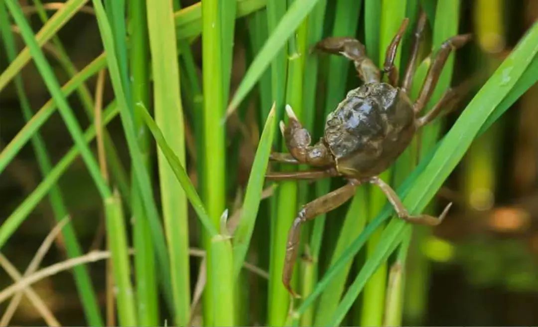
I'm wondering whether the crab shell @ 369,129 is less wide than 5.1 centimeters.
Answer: yes
